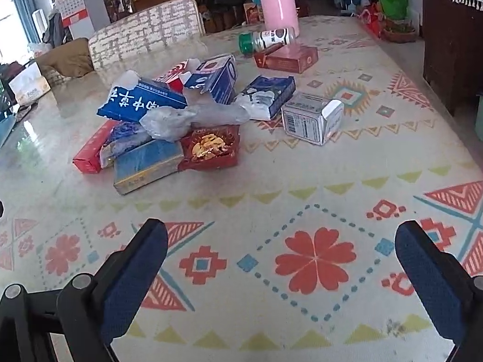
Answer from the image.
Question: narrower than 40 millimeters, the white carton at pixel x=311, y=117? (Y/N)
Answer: N.

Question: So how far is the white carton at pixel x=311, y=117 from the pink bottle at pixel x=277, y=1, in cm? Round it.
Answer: 35 centimeters or so.

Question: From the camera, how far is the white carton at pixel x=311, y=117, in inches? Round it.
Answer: Maybe 10 inches.

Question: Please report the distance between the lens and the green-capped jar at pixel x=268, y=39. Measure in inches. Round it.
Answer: Close to 19 inches.

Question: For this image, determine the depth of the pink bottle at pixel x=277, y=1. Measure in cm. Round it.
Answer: Around 50 centimeters.

